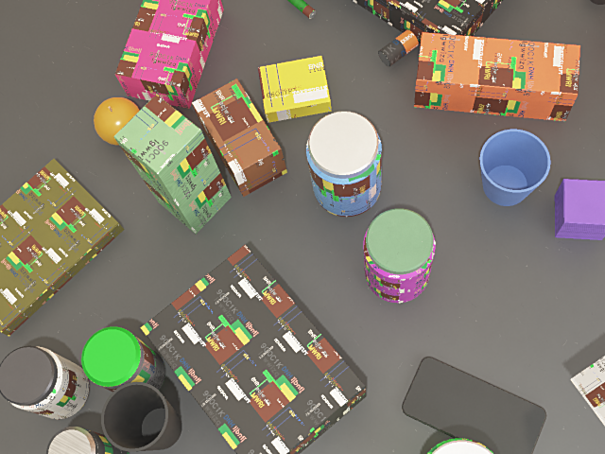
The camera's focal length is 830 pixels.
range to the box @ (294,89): 110 centimeters
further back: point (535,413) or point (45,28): Point (45,28)
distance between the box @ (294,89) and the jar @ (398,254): 31 centimeters
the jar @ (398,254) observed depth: 90 centimeters
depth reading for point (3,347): 104 centimeters
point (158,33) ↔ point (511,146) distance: 49 centimeters
